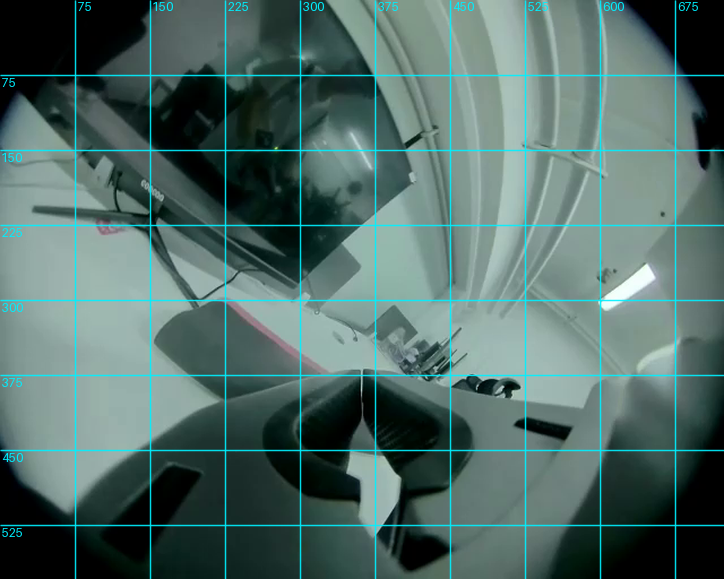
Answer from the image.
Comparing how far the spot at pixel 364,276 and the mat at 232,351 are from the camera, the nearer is the mat at 232,351.
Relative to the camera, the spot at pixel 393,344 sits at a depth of 111.5 cm.
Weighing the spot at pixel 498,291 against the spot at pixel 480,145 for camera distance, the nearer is the spot at pixel 480,145.
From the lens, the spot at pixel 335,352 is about 56.4 cm away.
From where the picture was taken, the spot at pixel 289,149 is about 20.8 cm away.
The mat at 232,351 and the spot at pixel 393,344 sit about 101.4 cm from each other.
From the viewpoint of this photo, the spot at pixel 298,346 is 41.3 cm away.
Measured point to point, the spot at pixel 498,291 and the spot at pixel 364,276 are 189.4 cm apart.
